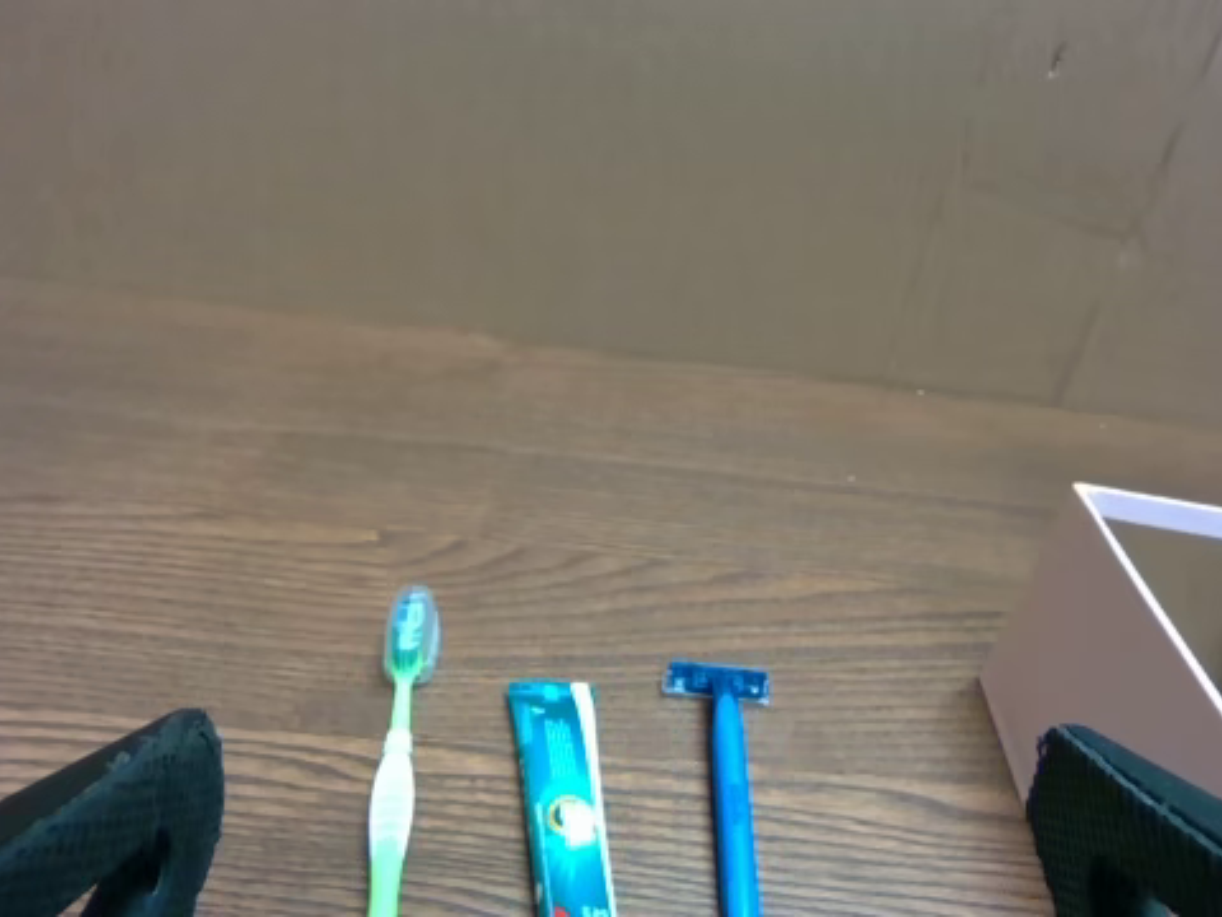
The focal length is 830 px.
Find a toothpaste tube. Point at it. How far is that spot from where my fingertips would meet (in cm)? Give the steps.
Where the fingertips would meet: pixel (626, 753), depth: about 9.5 cm
Toothpaste tube: pixel (556, 714), depth: about 30.1 cm
Ahead = object depth - fingertip depth = 30.1 - 9.5 = 20.6 cm
Right of the fingertips: about -2.8 cm
Down from the fingertips: about 5.8 cm
Total distance = sqrt(ahead^2 + right^2 + down^2) = sqrt(20.6^2 + (-2.8)^2 + 5.8^2) = 21.6 cm
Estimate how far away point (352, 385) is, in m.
0.515
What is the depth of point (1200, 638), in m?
0.327
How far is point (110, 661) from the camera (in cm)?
30.4
